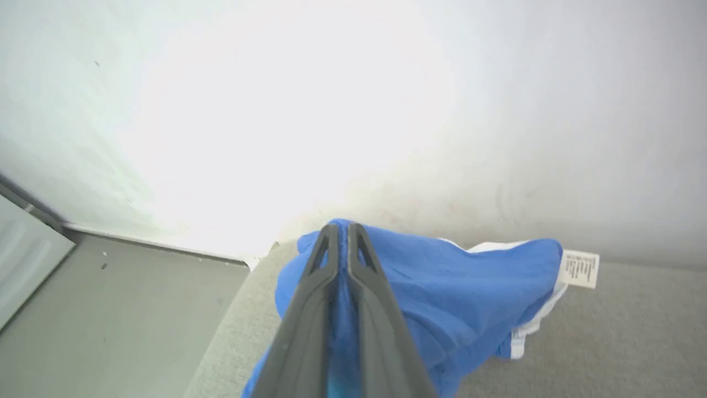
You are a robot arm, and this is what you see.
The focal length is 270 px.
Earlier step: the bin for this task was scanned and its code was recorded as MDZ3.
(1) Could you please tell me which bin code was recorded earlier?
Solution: The recorded bin code was MDZ3.
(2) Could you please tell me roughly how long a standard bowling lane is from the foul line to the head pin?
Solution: About 18 metres (60 feet)
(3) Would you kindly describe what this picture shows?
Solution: A gripper's dark fingers reach toward a crumpled blue cloth item with white trim and a printed tag, lying on a grey surface beside a pale wall.
(4) Compute the depth of point (x=106, y=83) in camera coordinates. Measure in centimetres. Number only.
Solution: 41.1
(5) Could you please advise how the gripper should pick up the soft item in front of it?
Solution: Pinch a fold gently and lift slowly
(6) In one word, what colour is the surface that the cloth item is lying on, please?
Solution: Grey
(7) I'd like the distance from the camera to the small white label @ (x=579, y=268). Measure in centimetres. Number only.
Solution: 21.1
